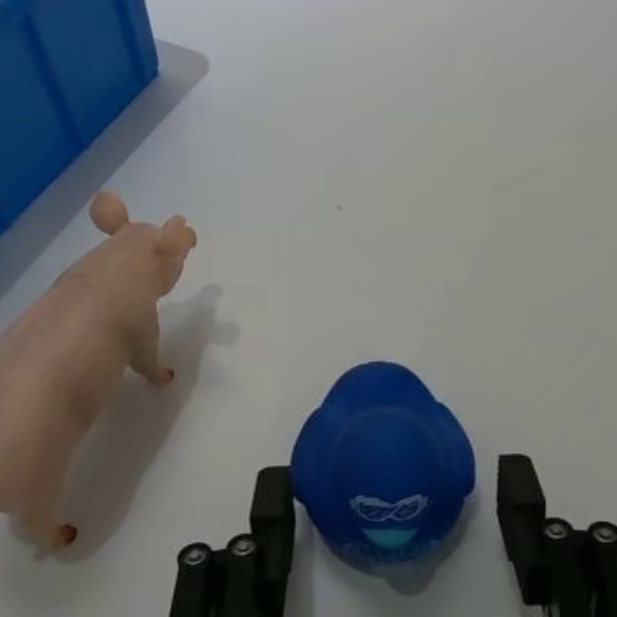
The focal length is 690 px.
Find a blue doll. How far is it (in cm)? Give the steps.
Position in the image: (388, 451)
Endpoints: (320, 531), (444, 406)
Span in pixels = √((444 - 320)² + (531 - 406)²) = 176 px
Actual span ≈ 4.2 cm
Distance from the camera = focal length × actual span / span in pixels = 690 × 4.2 / 176 = 16.5 cm
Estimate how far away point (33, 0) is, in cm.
21.7
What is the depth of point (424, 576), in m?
0.174
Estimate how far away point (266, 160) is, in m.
0.272
